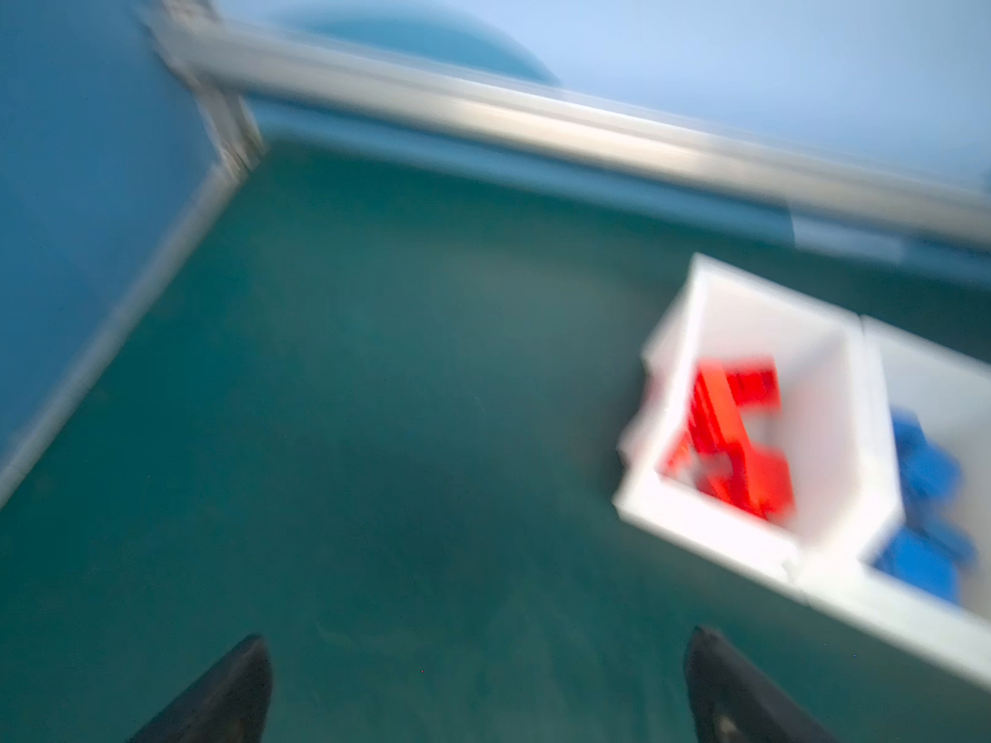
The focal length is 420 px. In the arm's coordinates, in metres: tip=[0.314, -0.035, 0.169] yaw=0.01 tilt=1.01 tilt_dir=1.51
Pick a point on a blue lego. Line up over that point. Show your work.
Blue lego: at (911, 561)
Spot straight below the gripper: (445, 639)
Gap right in the image ≈ 0.277 m
Gap up in the image ≈ 0.037 m
Image right, in the arm's axes = (cos(yaw), sin(yaw)) = (cos(0.01), sin(0.01)) = (1.000, 0.010)
Image up, in the arm's axes = (-sin(yaw), cos(yaw)) = (-0.010, 1.000)
Move = gap right × image right + gap up × image up = 0.277 × (1.000, 0.010) + 0.037 × (-0.010, 1.000) = (0.277, 0.040) m
Target = tip + move = (0.314, -0.035) + (0.277, 0.040) = (0.591, 0.005) m
Length of the move = √(0.277² + 0.040²) = 0.280 m
Lined up already (within 0.02 m)? 0.280 ≥ 0.02, so no
